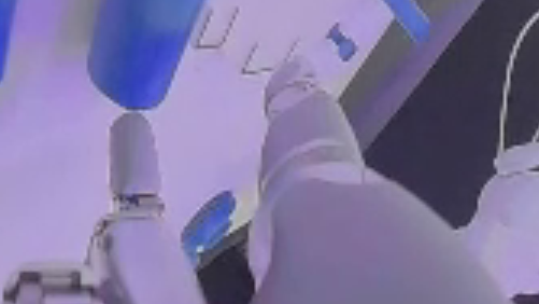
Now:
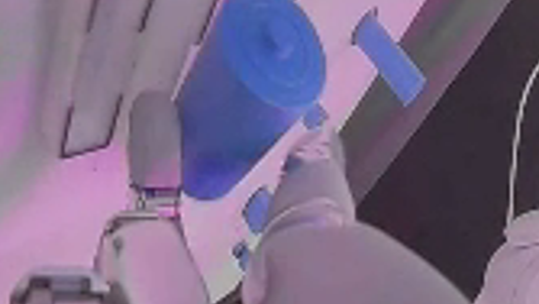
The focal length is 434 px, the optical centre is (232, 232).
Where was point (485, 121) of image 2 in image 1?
[481, 76]
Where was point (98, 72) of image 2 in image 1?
out of view
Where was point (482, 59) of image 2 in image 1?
[479, 20]
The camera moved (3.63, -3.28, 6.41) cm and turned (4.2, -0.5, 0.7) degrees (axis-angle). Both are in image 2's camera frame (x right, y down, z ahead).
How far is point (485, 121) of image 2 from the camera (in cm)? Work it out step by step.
Same point in image 1: (481, 76)
Lens distortion: too large to triangulate
Depth by eye: about 62.9 cm
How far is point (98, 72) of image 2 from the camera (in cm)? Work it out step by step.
Same point in image 1: out of view, so can't triangulate
Depth by eye: about 11.2 cm
